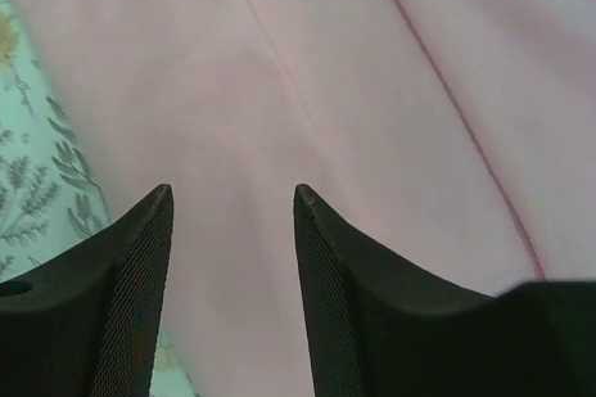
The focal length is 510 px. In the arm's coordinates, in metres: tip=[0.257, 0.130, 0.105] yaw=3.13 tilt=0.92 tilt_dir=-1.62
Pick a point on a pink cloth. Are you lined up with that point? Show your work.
Pink cloth: at (352, 7)
Where the gripper would land if lowered straight down: (226, 181)
Error right in the image ≈ 0.061 m
Error up in the image ≈ 0.084 m
Image right, in the arm's axes = (cos(yaw), sin(yaw)) = (cos(3.13), sin(3.13)) = (-1.000, 0.012)
Image up, in the arm's axes = (-sin(yaw), cos(yaw)) = (-0.012, -1.000)
Move = error right × image right + error up × image up = 0.061 × (-1.000, 0.012) + 0.084 × (-0.012, -1.000) = (-0.062, -0.083) m
Goal = tip + move = (0.257, 0.130) + (-0.062, -0.083) = (0.195, 0.047) m
Distance to move = √((-0.062)² + (-0.083)²) = 0.104 m
Lined up (within 0.02 m)? 0.104 ≥ 0.02, so no
